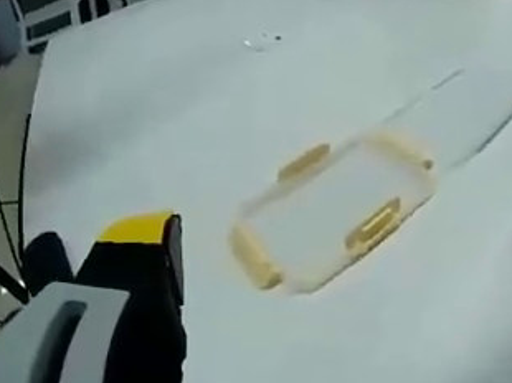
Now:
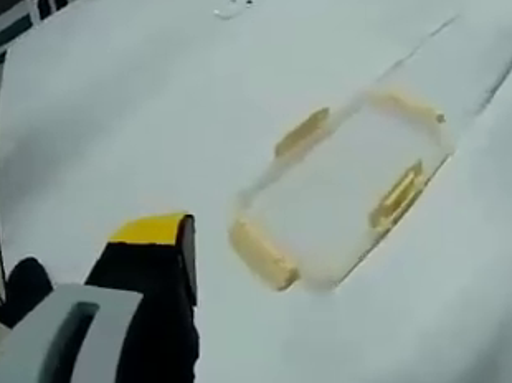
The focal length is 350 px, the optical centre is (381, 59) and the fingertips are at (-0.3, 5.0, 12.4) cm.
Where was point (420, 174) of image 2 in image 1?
[398, 210]
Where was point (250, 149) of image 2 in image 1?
[255, 170]
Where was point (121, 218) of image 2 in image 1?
[115, 215]
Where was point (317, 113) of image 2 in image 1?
[319, 147]
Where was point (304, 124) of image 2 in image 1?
[307, 155]
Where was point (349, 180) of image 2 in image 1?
[337, 207]
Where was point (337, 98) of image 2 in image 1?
[339, 135]
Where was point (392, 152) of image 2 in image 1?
[378, 189]
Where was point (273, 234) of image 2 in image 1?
[264, 242]
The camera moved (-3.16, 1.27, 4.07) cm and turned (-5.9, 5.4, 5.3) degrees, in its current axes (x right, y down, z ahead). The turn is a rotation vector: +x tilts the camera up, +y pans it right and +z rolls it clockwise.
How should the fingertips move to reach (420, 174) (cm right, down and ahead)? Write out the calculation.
Match in image 1: (398, 210)
Lens distortion: large, but it mostly cancels out here
Without the rotation = (398, 210) rotated by (5.9, -5.4, -5.3) degrees = (377, 168)
Shift in x = 377 − 420 = -43 px
Pixels from centre = 377 − 381 = -4 px
Depth = (focal length × move right − pixels from centre × move ahead) ÷ shift = (350 × (-3.16) − (-4) × 4.07) ÷ (-43) = (-1106 − (-16.28)) ÷ (-43) = -1089.72 ÷ (-43) = 25.3 cm
Right of the camera ≈ 2.9 cm
Down from the camera ≈ 8.6 cm
From the fingertips = (right, down, depth) − fingertips = (2.9, 8.6, 25.3) − (-0.3, 5.0, 12.4) = (3.2, 3.6, 12.9) cm
Between the fingers? no
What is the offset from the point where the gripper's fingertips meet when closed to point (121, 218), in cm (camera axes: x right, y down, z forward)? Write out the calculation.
Match in image 1: (115, 215)
Lens distortion: too large to triangulate
Depth by eye ≈ 22.3 cm
Right of the camera ≈ -23.2 cm
Down from the camera ≈ 14.2 cm
From the fingertips = (right, down, depth) − fingertips = (-23.2, 14.2, 22.3) − (-0.3, 5.0, 12.4) = (-22.9, 9.2, 9.9) cm
Between the fingers? no
